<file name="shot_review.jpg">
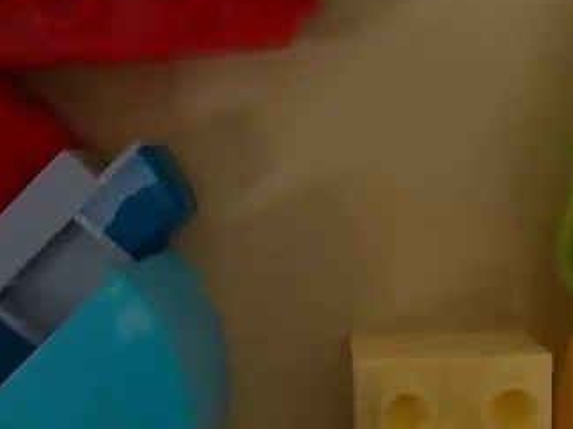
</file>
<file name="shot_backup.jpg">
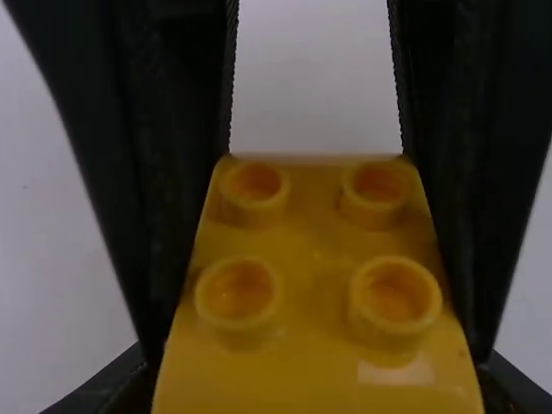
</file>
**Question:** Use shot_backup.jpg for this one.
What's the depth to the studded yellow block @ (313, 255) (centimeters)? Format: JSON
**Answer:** {"answer_cm": 5.0}

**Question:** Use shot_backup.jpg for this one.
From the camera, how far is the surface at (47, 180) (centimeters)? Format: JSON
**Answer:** {"answer_cm": 14.6}

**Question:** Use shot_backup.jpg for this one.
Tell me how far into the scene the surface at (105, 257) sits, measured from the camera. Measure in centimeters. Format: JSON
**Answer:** {"answer_cm": 12.4}

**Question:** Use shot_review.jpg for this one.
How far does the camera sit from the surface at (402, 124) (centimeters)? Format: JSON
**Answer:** {"answer_cm": 12.4}

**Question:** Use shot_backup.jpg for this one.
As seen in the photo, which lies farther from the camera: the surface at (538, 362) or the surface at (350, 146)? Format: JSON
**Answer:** {"answer": "surface at (350, 146)"}

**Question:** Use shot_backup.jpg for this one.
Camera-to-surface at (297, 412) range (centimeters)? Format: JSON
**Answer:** {"answer_cm": 3.8}

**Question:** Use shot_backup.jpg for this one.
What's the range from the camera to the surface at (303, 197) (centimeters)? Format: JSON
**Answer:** {"answer_cm": 5.7}

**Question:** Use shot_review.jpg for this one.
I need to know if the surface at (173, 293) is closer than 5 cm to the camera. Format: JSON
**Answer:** {"answer": false}

